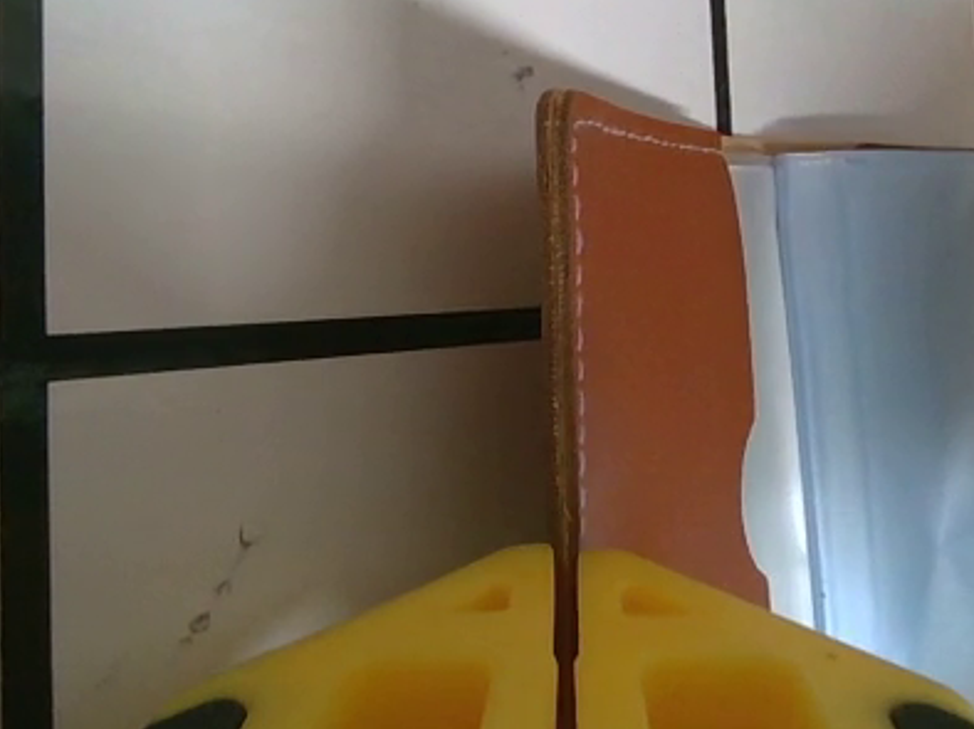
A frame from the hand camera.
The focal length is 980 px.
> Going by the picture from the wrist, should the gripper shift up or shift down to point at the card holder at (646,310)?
up
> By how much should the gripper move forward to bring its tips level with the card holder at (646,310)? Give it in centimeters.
3.5
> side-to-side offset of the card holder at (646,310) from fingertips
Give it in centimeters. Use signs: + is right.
1.0
